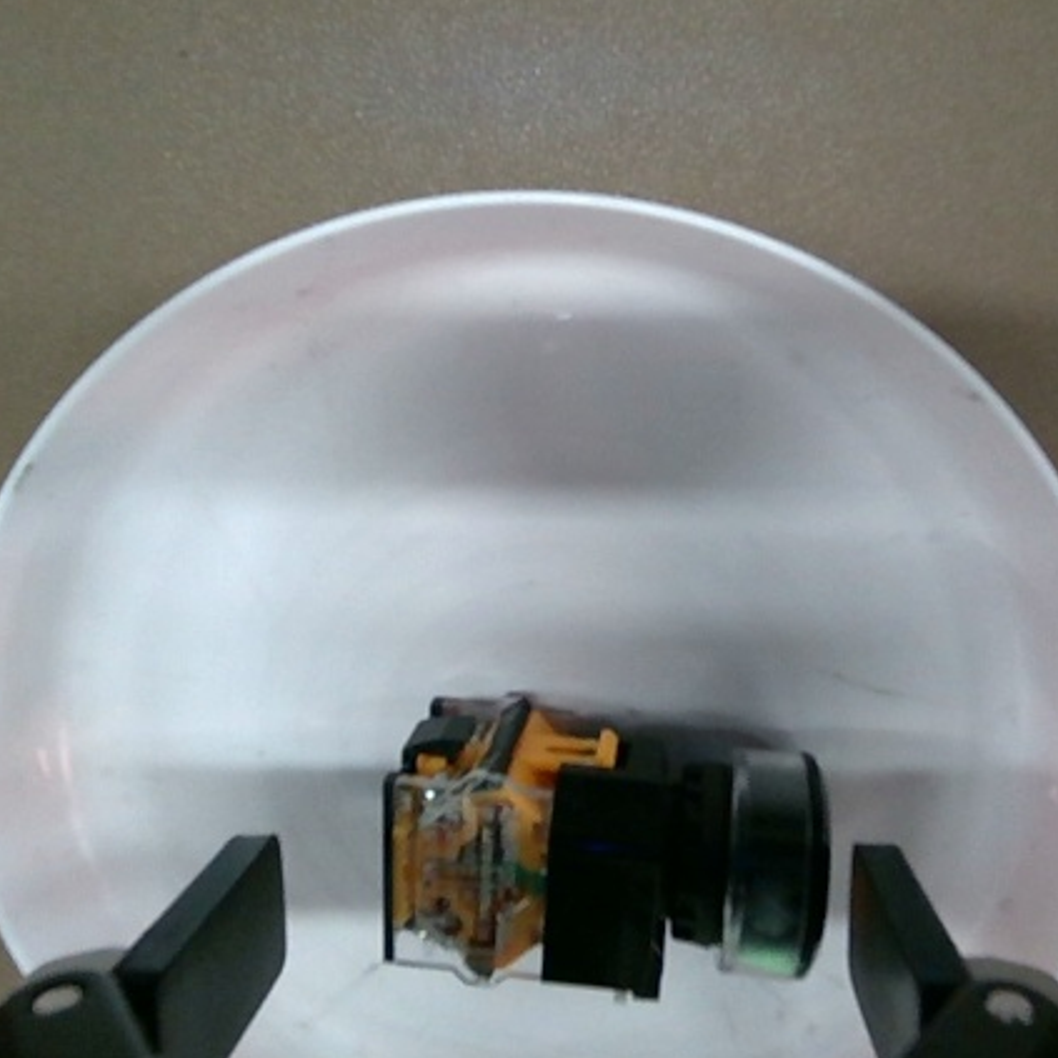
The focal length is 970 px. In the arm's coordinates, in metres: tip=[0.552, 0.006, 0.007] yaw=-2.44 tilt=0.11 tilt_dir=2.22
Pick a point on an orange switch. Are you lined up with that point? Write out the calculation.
Orange switch: pixel (574, 856)
Going straight down, the gripper lands at: (575, 866)
Offset right in the image ≈ 0.002 m
Offset up in the image ≈ 0.013 m
Image right, in the arm's axes = (cos(yaw), sin(yaw)) = (cos(-2.44), sin(-2.44)) = (-0.764, -0.645)
Image up, in the arm's axes = (-sin(yaw), cos(yaw)) = (0.645, -0.764)
Move = offset right × image right + offset up × image up = 0.002 × (-0.764, -0.645) + 0.013 × (0.645, -0.764) = (0.007, -0.011) m
Target = tip + move = (0.552, 0.006) + (0.007, -0.011) = (0.559, -0.005) m
Distance to move = √(0.007² + (-0.011)²) = 0.013 m
Lined up (within 0.02 m)? 0.013 < 0.02, so yes
